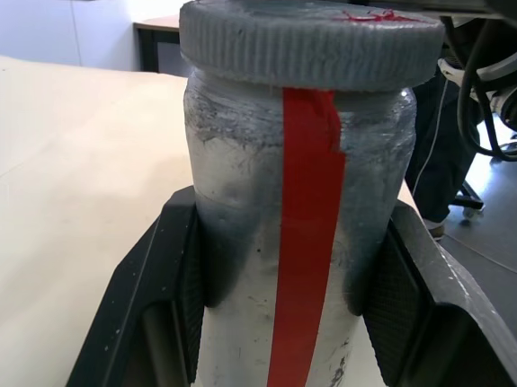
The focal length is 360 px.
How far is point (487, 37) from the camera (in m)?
0.219
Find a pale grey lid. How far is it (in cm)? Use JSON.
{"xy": [338, 49], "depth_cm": 5.4}
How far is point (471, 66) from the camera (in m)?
0.228
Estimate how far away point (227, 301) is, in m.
0.076
